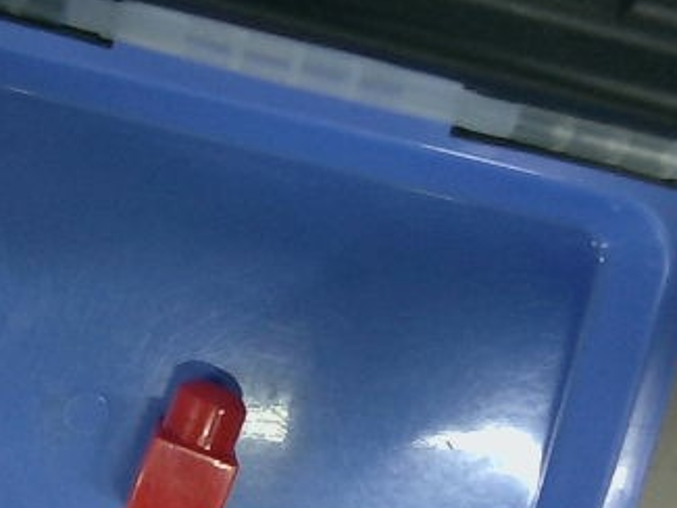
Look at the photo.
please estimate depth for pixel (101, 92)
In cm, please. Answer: 33.5 cm.
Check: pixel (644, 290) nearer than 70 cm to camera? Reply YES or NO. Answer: YES.
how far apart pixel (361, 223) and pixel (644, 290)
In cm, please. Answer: 10.2 cm.
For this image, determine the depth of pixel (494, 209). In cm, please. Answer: 36.4 cm.
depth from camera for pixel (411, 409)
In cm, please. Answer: 36.5 cm.
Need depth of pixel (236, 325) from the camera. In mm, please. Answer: 354 mm.
